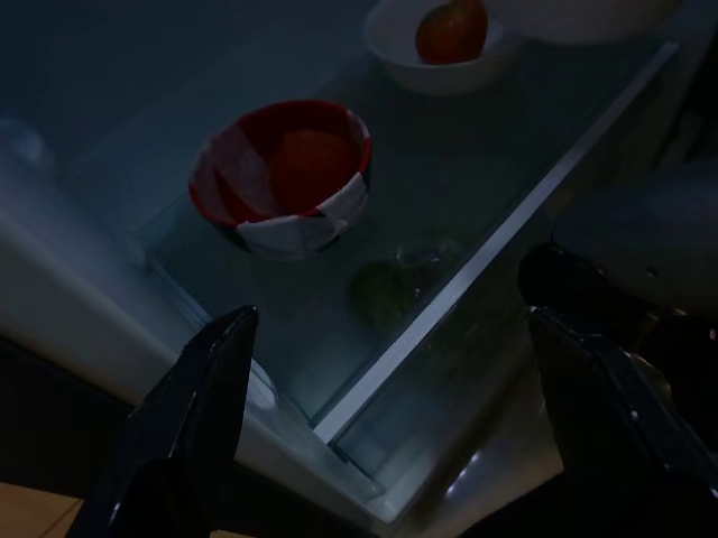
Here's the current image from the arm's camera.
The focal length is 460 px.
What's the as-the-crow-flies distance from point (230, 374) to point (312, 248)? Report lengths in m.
0.262 metres
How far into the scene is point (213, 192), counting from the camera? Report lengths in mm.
353 millimetres
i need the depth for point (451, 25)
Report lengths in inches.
15.6 inches
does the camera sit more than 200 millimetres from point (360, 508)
Yes
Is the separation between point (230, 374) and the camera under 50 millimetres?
No
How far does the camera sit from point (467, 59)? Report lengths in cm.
39.8 centimetres
